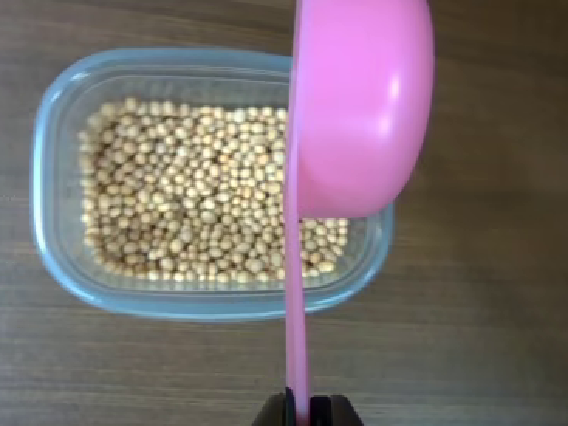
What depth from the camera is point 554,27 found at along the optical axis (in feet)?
1.12

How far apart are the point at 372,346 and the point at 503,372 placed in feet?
0.30

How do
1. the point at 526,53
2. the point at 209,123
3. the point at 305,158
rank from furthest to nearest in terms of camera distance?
the point at 526,53
the point at 209,123
the point at 305,158

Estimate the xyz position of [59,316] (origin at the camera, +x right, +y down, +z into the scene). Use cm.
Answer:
(-12.3, 5.7, 28.0)

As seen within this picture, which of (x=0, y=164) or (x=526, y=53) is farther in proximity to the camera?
(x=526, y=53)

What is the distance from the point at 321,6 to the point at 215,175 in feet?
0.58

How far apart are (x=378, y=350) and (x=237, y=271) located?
109mm

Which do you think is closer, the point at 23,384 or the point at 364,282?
the point at 364,282

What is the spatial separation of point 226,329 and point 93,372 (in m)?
0.08

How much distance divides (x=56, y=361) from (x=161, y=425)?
68 mm

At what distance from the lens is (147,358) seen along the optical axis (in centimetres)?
28.5

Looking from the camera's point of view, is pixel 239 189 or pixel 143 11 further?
pixel 143 11

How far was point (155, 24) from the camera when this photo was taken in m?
0.30

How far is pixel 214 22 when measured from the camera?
1.005 feet

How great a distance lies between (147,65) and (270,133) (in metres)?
0.07

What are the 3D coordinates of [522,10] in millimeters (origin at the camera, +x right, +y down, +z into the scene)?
(163, -138, 338)

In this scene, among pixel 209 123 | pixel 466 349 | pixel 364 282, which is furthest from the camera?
pixel 466 349

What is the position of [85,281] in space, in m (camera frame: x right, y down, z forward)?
(-0.085, 0.029, 0.218)

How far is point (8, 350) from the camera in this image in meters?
0.28

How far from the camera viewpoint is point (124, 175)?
25.7cm

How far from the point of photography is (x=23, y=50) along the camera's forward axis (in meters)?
0.29

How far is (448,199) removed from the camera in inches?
12.57

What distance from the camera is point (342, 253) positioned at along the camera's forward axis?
0.26 metres
